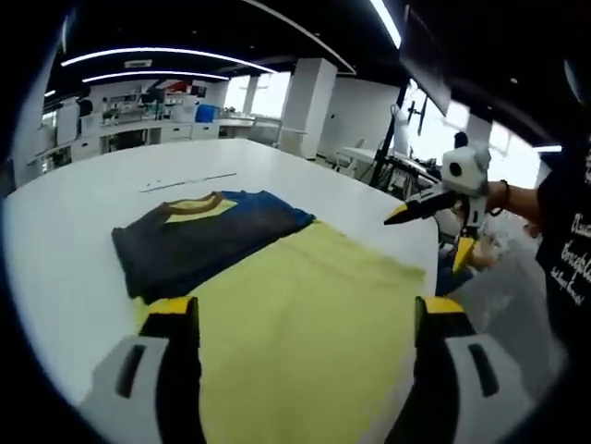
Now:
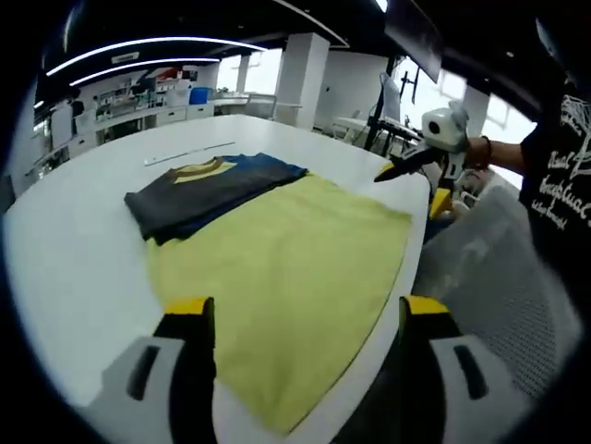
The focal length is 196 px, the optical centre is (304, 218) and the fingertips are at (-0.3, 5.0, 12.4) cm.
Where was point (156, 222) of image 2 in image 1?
[143, 276]
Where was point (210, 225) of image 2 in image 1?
[204, 285]
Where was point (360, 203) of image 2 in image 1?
[371, 258]
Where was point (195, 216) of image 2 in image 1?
[188, 274]
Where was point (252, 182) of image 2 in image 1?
[253, 231]
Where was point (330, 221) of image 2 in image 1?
[338, 283]
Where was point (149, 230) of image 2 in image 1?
[135, 287]
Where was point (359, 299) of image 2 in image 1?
[370, 373]
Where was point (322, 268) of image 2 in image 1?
[330, 345]
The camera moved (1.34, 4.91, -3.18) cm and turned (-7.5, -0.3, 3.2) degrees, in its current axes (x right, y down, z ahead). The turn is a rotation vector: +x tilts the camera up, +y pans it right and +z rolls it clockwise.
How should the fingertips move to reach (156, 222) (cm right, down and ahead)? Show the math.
In image 1: (143, 276)
Lens distortion: too large to triangulate
Depth ≈ 20.2 cm
Right of the camera ≈ -19.4 cm
Down from the camera ≈ 0.6 cm
From the fingertips = (right, down, depth) − fingertips = (-19.4, 0.6, 20.2) − (-0.3, 5.0, 12.4) = (-19.1, -4.4, 7.8) cm
Between the fingers? no
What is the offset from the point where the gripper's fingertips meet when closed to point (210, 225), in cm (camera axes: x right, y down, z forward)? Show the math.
In image 1: (204, 285)
Lens distortion: too large to triangulate
Depth ≈ 23.8 cm
Right of the camera ≈ -12.5 cm
Down from the camera ≈ 1.0 cm
From the fingertips = (right, down, depth) − fingertips = (-12.5, 1.0, 23.8) − (-0.3, 5.0, 12.4) = (-12.2, -4.0, 11.4) cm
Between the fingers? no
